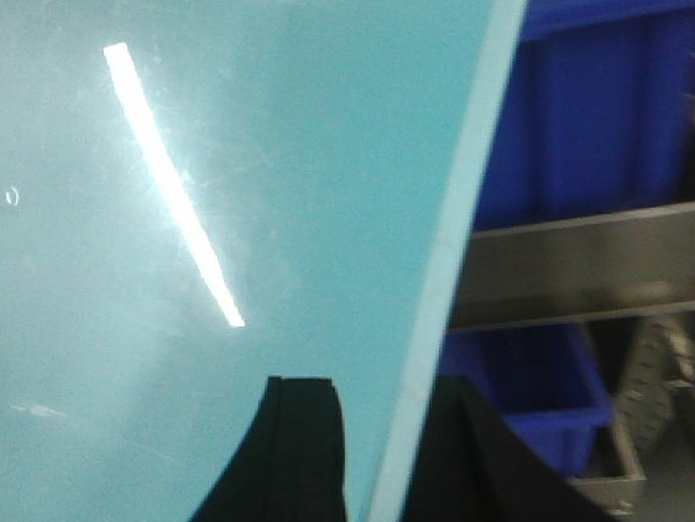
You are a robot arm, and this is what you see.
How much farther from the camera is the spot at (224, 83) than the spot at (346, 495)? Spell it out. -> thirty millimetres
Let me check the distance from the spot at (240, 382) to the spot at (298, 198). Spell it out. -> sixty-four millimetres
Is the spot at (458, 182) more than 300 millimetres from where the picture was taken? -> no
